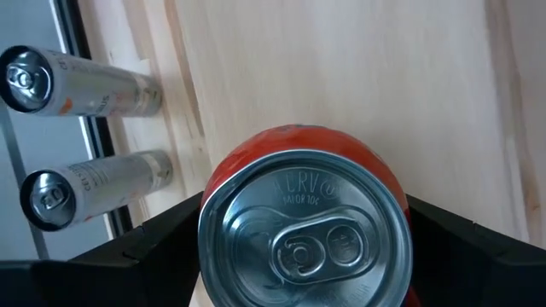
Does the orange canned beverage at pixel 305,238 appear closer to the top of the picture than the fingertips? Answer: no
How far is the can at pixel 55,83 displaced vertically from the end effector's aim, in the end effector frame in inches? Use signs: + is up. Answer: 1.4
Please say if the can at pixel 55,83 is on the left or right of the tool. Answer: left
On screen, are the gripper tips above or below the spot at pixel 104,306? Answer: above
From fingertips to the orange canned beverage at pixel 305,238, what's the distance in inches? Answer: 1.5
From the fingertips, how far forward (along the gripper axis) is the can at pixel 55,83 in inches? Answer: 5.1
